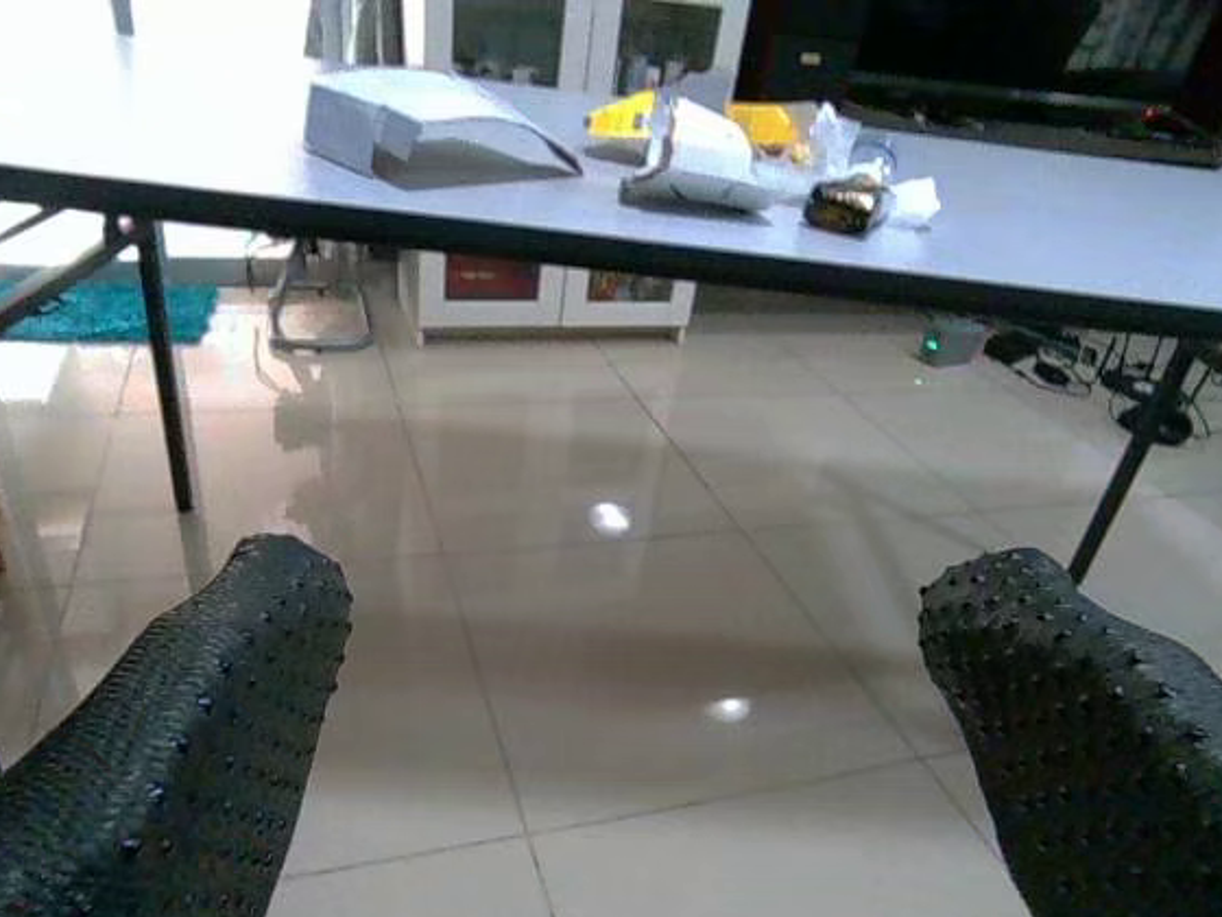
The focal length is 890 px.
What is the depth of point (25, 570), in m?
1.251
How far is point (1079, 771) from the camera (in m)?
0.077
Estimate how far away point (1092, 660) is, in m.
0.078
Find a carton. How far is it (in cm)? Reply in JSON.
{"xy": [420, 123], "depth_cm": 60.0}
